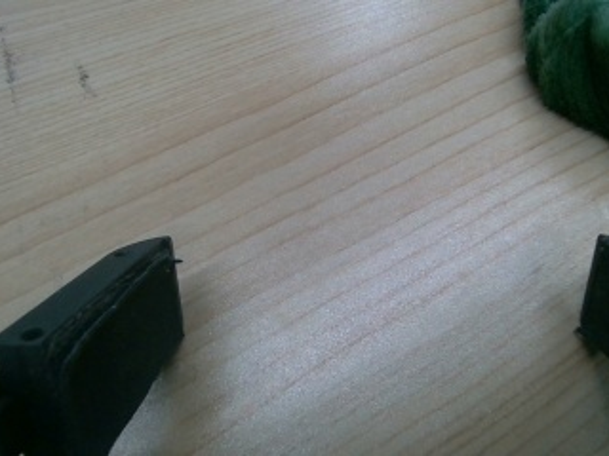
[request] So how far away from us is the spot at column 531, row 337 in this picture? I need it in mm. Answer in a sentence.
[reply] The spot at column 531, row 337 has a depth from the camera of 90 mm.
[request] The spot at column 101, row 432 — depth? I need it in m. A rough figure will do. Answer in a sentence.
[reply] From where the picture was taken, the spot at column 101, row 432 is about 0.06 m away.
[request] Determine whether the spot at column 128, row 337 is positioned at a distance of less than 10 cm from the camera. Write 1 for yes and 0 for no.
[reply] 1
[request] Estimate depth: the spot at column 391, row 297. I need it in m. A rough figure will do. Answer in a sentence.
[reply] Measured from the camera, the spot at column 391, row 297 is 0.10 m away.
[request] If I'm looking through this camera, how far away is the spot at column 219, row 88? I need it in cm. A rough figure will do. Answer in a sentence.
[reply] Along the camera's viewing axis, the spot at column 219, row 88 is 13 cm out.
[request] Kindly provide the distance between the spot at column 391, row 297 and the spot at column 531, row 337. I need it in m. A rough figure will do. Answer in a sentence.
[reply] The estimated distance from the spot at column 531, row 337 to the spot at column 391, row 297 is 0.03 m.
